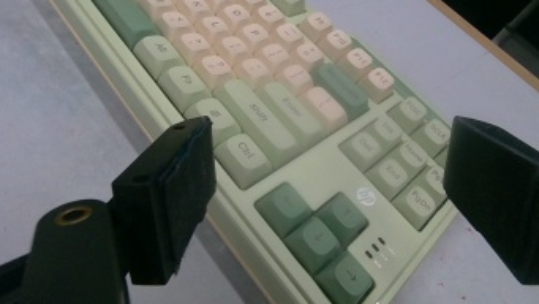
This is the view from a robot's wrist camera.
1. What width must the gripper clear to close on the Ctrl key at pixel <241, 157> in meters?
Just about 0.02m.
2. Work out whether the Ctrl key at pixel <241, 157> or the green space bar at pixel <131, 24> is the more distant one.
The green space bar lies farther out.
